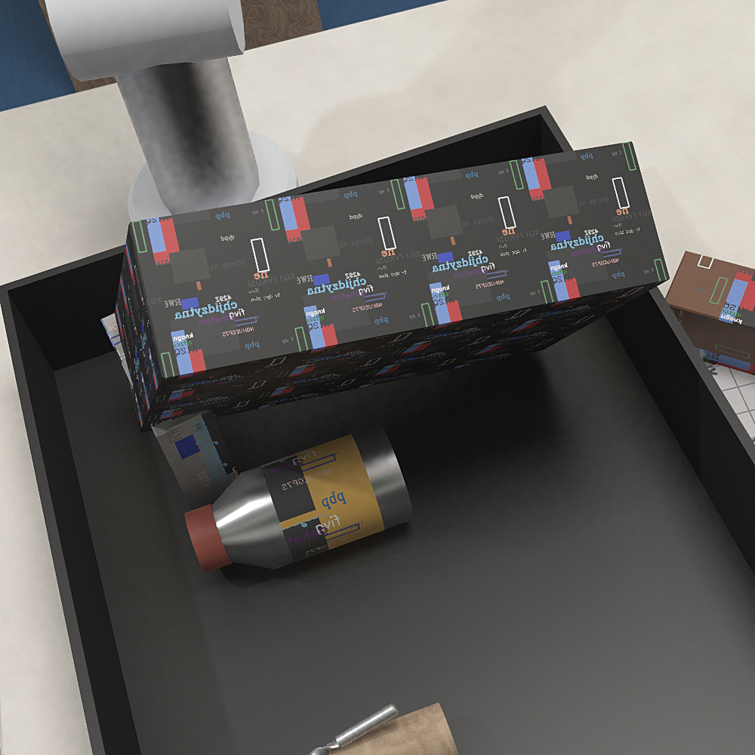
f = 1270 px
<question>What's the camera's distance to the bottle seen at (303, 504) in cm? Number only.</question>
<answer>58.4</answer>
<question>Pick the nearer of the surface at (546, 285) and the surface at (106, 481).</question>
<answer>surface at (546, 285)</answer>
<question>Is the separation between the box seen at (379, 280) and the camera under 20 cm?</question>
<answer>nope</answer>
